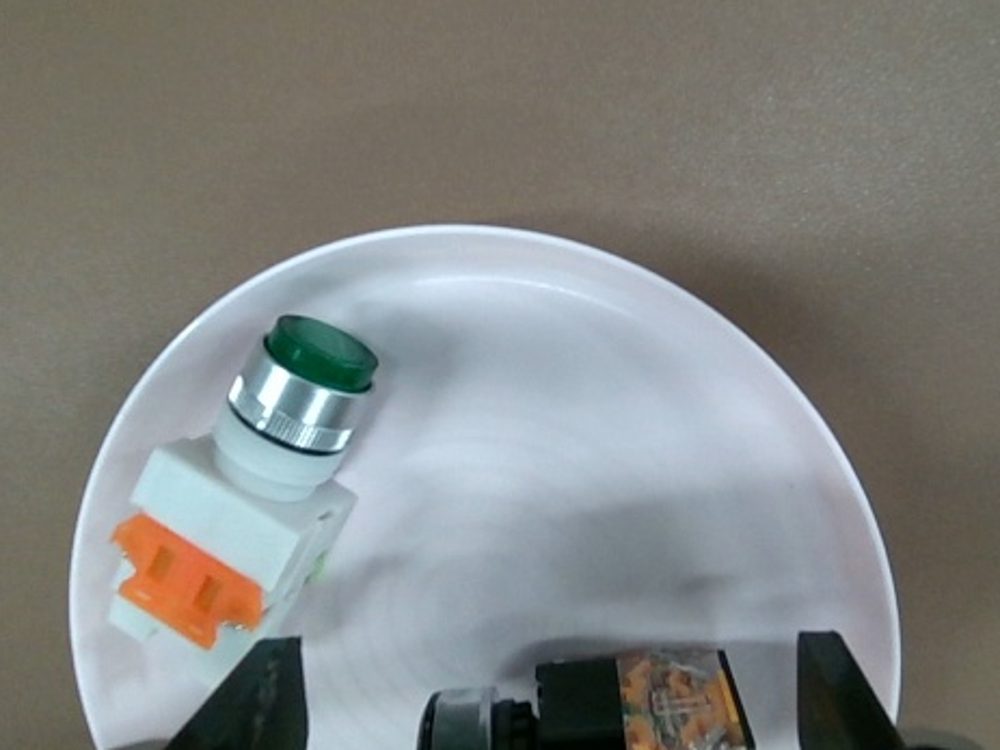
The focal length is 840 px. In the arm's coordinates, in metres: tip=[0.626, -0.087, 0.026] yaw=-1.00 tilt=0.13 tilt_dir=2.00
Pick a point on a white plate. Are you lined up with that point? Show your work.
White plate: pixel (588, 472)
Going straight down, the gripper lands at: (574, 587)
Offset right in the image ≈ 0.003 m
Offset up in the image ≈ 0.028 m
Image right, in the arm's axes = (cos(yaw), sin(yaw)) = (cos(-1.00), sin(-1.00)) = (0.540, -0.841)
Image up, in the arm's axes = (-sin(yaw), cos(yaw)) = (0.841, 0.540)
Move = offset right × image right + offset up × image up = 0.003 × (0.540, -0.841) + 0.028 × (0.841, 0.540) = (0.025, 0.013) m
Goal = tip + move = (0.626, -0.087) + (0.025, 0.013) = (0.651, -0.074) m
Distance to move = √(0.025² + 0.013²) = 0.028 m
Lined up (within 0.02 m)? 0.028 ≥ 0.02, so no
